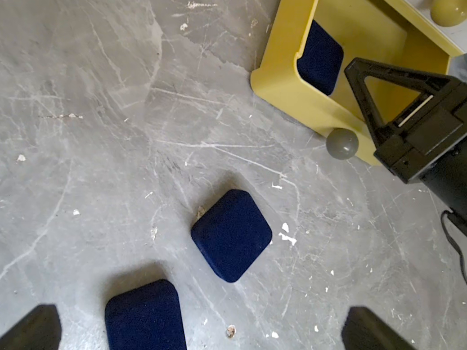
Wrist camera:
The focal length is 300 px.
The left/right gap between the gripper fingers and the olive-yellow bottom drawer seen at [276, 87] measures 7.0 centimeters to the right.
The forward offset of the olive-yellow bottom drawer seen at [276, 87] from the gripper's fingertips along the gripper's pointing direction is 19.5 centimeters.
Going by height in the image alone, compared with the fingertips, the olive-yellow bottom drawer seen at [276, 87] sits higher.
